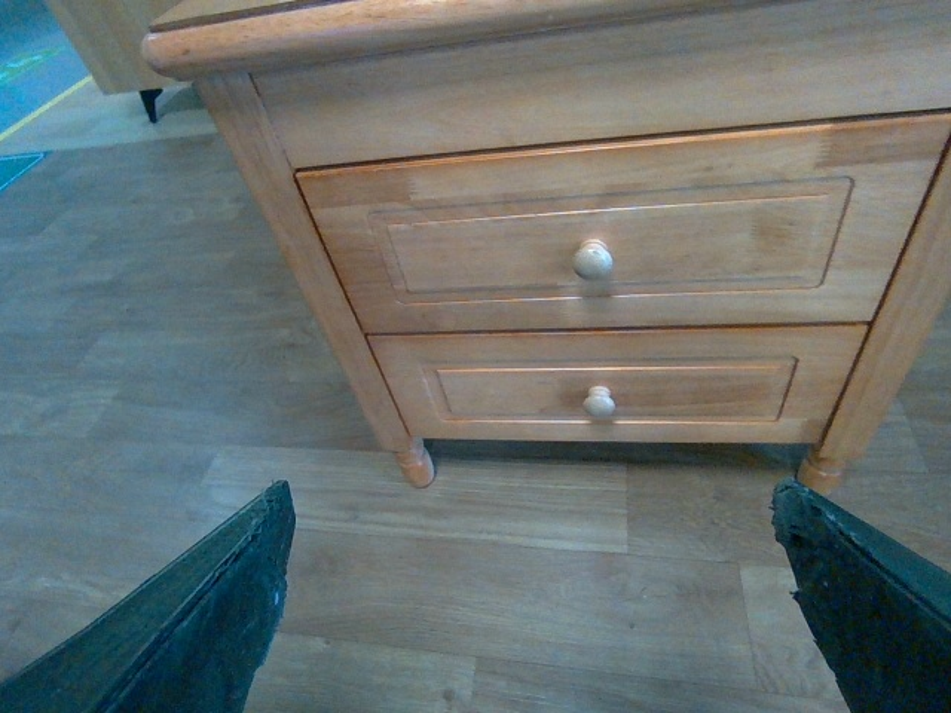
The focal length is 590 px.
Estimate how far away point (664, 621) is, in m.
0.536
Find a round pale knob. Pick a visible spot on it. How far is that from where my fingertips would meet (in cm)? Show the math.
Where the fingertips would meet: at (522, 496), depth ≈ 10.0 cm
Round pale knob: at (592, 260), depth ≈ 37.0 cm
Forward = object depth - fingertip depth = 37.0 - 10.0 = 27.0 cm
Right of the fingertips ≈ 6.4 cm
Down from the fingertips ≈ -8.7 cm
Total distance = √(forward² + right² + down²) = √(27.0² + 6.4² + (-8.7)²) = 29.1 cm
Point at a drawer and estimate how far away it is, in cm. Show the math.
Position in the image: (745, 385)
Opposite edges: (392, 393), (842, 383)
Apparent span = √((842 - 392)² + (393 - 383)²) = 450 px
True span ≈ 36.9 cm
Depth = focal length · true span / apparent span = 590 · 36.9 / 450 = 48.4 cm
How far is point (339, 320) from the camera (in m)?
0.476
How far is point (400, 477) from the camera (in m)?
0.699
